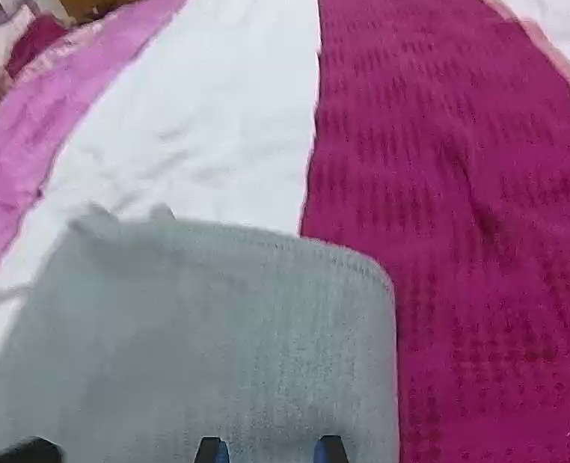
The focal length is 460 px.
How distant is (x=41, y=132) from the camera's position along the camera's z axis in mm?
558

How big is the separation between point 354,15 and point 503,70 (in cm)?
22.4

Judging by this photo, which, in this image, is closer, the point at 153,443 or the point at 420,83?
the point at 153,443

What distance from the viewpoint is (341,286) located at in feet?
0.451

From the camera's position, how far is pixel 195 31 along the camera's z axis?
61.7cm

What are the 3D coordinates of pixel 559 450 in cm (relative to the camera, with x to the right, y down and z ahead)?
(8.3, 6.0, 10.6)

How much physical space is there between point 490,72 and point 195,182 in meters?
0.206

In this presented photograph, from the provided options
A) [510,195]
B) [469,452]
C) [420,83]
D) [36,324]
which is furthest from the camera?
[420,83]

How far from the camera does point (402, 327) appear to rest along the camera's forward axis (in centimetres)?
15.8

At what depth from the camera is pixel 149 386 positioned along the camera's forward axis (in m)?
0.130

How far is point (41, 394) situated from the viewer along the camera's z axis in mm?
140

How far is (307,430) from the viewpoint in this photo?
11.1 centimetres

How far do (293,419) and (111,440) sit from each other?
60mm

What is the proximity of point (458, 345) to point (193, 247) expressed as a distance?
0.096 meters

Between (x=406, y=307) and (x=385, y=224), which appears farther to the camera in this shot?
(x=385, y=224)

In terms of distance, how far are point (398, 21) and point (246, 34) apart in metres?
0.190

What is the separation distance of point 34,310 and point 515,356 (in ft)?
0.594

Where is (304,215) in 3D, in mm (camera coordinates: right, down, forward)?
(10, -8, 223)

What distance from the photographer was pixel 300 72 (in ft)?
1.188

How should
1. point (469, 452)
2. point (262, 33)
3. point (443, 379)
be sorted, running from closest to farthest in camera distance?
point (469, 452) → point (443, 379) → point (262, 33)

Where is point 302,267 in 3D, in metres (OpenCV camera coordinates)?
(0.005, 0.011, 0.142)

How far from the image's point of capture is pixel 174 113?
39.1cm

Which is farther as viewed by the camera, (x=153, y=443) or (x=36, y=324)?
(x=36, y=324)
